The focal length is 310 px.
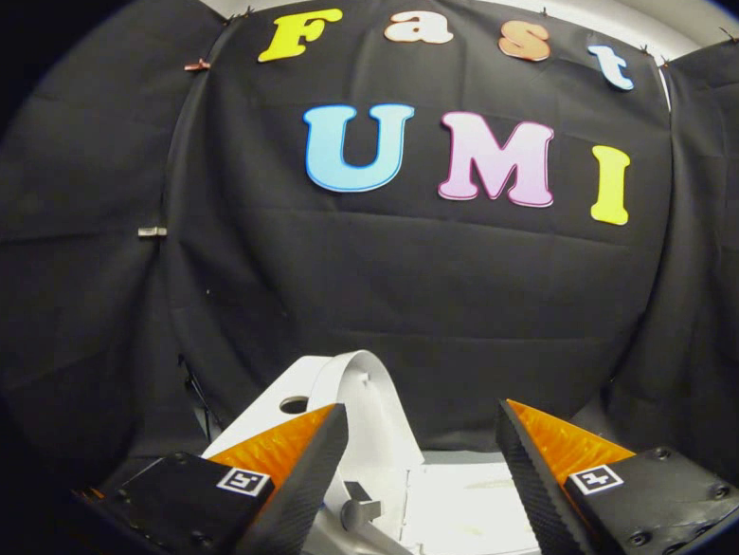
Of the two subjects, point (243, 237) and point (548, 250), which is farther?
point (243, 237)

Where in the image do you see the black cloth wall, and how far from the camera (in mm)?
(428, 305), 892 mm

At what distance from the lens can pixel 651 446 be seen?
0.628 meters

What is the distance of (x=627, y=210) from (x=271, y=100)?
1325 mm

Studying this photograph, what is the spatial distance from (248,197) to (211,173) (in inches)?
9.26

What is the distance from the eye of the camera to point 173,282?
102.2 cm

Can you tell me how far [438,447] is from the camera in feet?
3.436

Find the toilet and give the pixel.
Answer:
(457, 516)

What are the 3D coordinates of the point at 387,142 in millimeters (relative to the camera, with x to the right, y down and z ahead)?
(40, -461, 850)

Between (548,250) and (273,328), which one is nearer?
(548,250)

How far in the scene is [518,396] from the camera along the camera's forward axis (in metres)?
0.936

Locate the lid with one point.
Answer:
[370, 402]

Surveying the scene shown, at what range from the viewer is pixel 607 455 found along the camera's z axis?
2.65 inches

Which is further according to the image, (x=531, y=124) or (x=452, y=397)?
(x=452, y=397)

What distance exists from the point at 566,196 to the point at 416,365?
0.781 meters

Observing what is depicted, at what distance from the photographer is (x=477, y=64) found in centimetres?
78.9

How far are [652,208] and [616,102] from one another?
505mm

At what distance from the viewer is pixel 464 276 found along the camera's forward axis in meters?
0.861

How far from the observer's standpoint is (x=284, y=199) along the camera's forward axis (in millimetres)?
903

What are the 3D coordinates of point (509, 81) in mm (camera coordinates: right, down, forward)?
(436, -786, 782)
